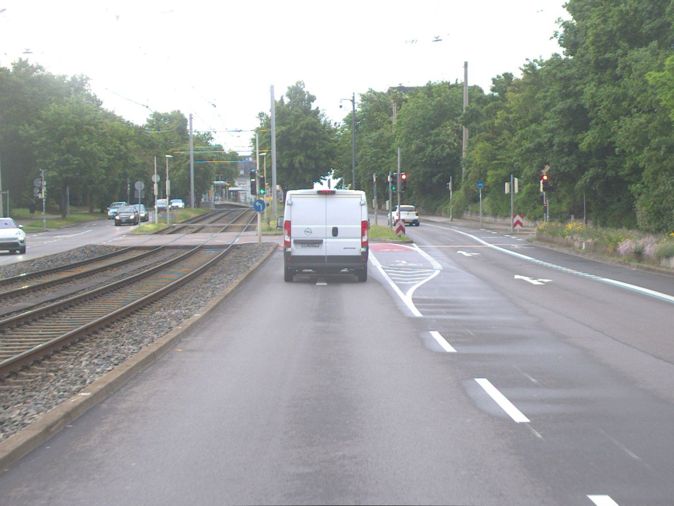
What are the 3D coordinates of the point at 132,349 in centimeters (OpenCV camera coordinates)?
(-253, 119, 1789)

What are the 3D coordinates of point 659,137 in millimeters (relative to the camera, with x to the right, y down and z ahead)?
(11804, -4209, 52744)

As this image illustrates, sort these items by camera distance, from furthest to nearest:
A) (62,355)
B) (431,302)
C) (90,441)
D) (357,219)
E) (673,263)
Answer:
(673,263)
(357,219)
(431,302)
(62,355)
(90,441)

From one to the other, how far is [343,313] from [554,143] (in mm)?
42492

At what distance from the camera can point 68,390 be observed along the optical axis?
1380 centimetres

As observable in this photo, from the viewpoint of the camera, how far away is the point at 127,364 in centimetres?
1572

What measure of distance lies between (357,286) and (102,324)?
9856 millimetres

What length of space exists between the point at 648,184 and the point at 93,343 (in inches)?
1627

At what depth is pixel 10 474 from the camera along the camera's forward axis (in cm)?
885

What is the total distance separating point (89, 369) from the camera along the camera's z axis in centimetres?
1605

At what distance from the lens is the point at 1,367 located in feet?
57.5

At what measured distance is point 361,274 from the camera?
34622 millimetres

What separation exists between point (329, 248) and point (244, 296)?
199 inches

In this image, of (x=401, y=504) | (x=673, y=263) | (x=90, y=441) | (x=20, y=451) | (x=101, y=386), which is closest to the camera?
(x=401, y=504)

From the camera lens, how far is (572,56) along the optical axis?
65402mm

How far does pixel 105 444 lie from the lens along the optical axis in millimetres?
10450

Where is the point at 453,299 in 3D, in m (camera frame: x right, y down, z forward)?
(2.28, 0.90, 28.29)

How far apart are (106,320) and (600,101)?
130ft

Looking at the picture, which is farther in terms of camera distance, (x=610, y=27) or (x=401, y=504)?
(x=610, y=27)

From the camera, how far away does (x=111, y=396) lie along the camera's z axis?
12.6m

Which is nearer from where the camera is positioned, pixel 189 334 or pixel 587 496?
pixel 587 496

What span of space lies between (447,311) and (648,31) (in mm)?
38551

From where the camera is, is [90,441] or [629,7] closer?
[90,441]
